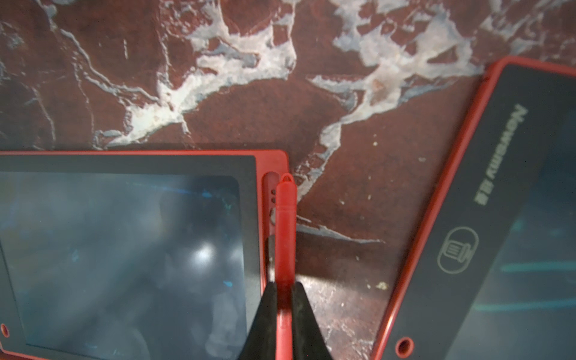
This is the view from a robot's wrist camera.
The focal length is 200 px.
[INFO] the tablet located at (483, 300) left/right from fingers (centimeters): 8.8 right
